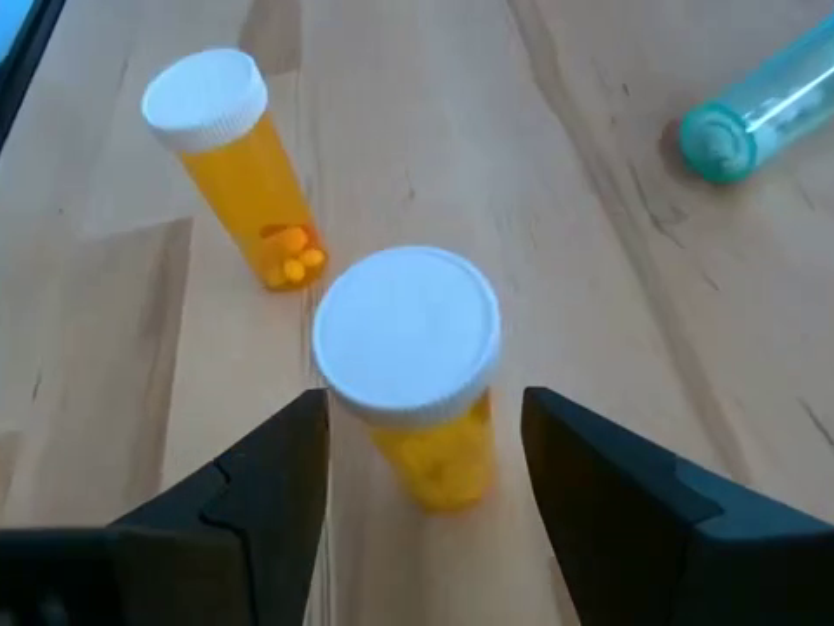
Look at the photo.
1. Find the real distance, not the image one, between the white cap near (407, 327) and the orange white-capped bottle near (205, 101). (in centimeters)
7.2 cm
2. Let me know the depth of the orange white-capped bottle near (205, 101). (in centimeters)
11.6 cm
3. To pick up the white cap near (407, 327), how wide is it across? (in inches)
1.0 in
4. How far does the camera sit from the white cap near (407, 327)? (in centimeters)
7.6 cm
